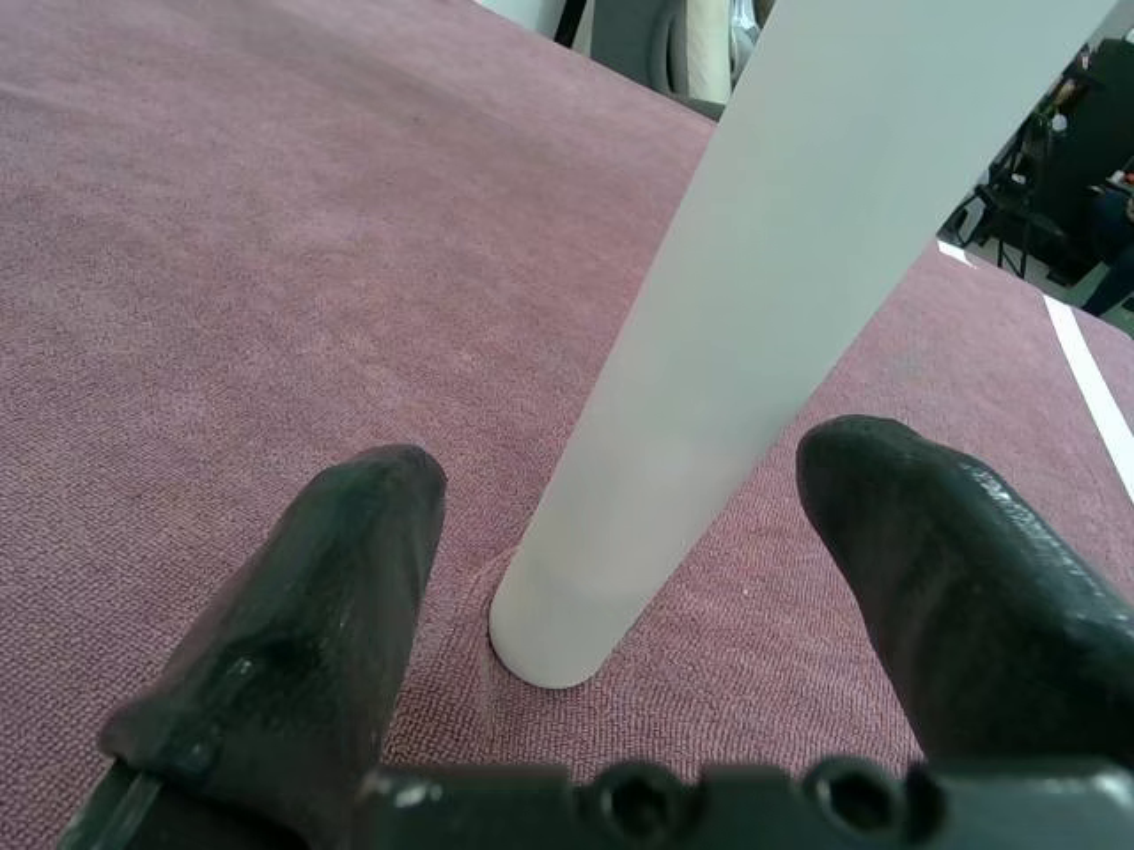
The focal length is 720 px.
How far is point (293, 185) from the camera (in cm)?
29.1
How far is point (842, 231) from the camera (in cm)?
8.6
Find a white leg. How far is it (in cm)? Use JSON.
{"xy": [869, 114], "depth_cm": 7.9}
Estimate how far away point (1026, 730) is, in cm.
6.4
